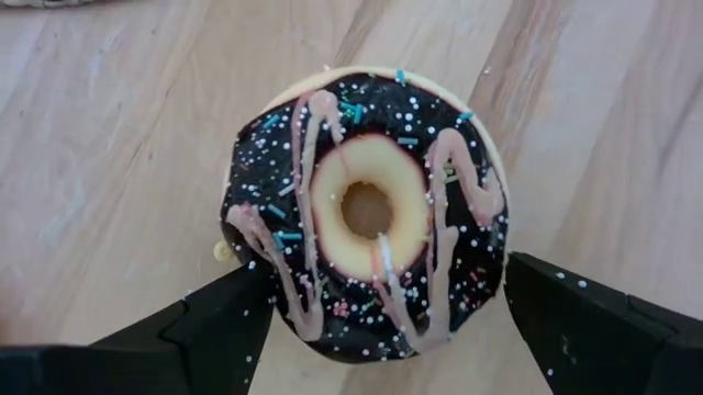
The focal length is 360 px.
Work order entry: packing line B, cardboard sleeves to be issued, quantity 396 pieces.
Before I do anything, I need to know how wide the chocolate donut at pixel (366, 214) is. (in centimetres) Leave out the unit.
6.8
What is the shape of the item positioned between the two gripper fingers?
A round ring
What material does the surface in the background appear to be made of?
The surface appears to be made of wood or a wood-look laminate.
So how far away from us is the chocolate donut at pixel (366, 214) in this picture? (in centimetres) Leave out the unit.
10.0
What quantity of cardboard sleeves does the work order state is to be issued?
396 pieces
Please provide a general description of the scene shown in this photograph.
A ring-shaped donut with dark icing, pale pink drizzle and small sprinkles is seen from above on a light wood-grain surface. Two black gripper fingers extend from the lower corners of the view toward either side of it.
